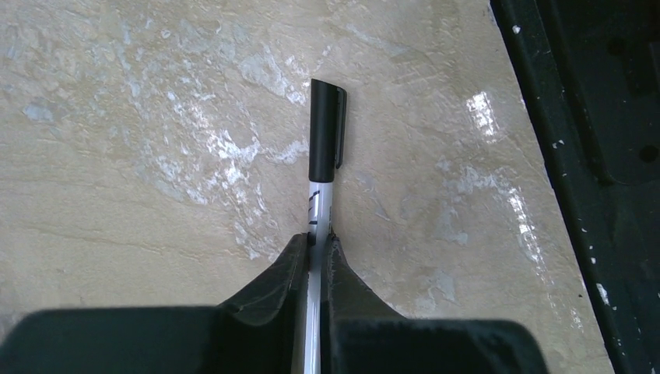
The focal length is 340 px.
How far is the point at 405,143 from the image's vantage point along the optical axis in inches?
5.61

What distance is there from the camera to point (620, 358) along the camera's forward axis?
0.144 metres

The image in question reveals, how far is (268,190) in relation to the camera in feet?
0.503

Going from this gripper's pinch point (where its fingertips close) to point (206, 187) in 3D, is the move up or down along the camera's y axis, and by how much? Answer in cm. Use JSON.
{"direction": "up", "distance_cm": 2.5}

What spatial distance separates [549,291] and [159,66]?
20.1 centimetres

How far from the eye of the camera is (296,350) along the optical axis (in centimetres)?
8.3

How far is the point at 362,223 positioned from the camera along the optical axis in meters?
0.150

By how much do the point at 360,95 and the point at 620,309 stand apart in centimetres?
14.2

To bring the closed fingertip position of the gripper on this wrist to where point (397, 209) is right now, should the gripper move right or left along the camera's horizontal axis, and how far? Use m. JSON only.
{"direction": "right", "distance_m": 0.035}

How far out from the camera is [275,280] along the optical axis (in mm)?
93

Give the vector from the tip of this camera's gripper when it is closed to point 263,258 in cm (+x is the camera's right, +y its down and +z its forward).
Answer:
(-2.6, 0.8, 1.1)

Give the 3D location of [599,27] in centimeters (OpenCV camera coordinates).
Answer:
(9.6, -5.9, 12.0)

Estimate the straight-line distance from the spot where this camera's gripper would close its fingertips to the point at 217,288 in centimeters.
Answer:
5.8

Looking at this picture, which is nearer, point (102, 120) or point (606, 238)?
point (606, 238)

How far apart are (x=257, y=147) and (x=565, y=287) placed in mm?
149

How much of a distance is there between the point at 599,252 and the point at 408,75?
107 millimetres

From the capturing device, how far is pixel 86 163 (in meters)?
0.162

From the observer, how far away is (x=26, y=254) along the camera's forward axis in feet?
0.575

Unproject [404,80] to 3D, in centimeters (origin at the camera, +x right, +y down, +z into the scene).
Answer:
(2.9, -4.5, 13.8)

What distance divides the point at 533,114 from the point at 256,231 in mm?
129

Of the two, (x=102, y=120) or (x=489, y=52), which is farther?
(x=102, y=120)

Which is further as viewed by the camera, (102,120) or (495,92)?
(102,120)

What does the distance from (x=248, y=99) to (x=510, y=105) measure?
11.0 centimetres

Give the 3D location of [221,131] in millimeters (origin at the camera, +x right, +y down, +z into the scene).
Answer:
(-52, -27, 151)

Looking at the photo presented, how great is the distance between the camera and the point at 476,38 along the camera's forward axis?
0.434 ft
